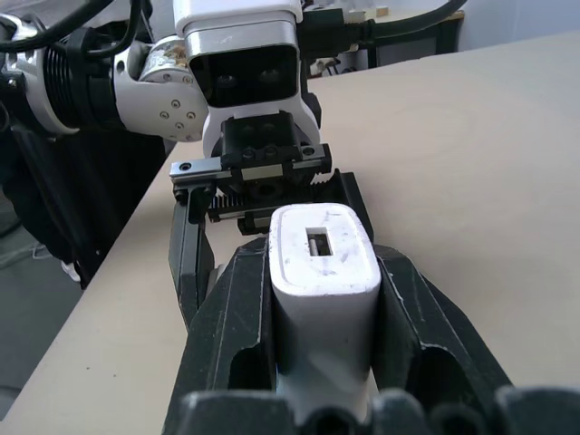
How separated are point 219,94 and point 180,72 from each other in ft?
0.25

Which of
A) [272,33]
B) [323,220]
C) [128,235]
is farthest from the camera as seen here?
[128,235]

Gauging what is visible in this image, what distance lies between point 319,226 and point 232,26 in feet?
0.26

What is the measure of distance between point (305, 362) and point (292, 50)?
4.00 inches

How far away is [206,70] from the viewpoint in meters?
0.13

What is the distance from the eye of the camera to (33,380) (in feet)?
0.58

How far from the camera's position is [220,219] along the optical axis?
0.17m

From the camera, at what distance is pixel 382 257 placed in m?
0.08

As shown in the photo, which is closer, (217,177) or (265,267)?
(265,267)

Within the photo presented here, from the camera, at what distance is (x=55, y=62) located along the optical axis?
0.668ft

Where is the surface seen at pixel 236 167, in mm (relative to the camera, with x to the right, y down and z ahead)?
(-21, -21, 152)

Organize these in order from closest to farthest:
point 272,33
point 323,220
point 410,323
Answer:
point 410,323 < point 323,220 < point 272,33

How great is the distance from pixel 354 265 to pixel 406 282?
0.41 inches

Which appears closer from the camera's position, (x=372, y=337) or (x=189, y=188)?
(x=372, y=337)

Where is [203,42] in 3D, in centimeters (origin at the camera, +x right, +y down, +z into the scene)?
(-2.7, -5.8, 11.8)

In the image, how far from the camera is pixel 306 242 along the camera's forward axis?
80 mm

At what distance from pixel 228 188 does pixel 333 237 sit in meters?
0.10

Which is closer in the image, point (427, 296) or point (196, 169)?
point (427, 296)

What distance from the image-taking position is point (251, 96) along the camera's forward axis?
14.8cm

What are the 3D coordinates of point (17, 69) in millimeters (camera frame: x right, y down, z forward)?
(-154, -85, 205)

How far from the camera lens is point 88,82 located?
21.3cm

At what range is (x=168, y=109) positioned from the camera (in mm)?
218
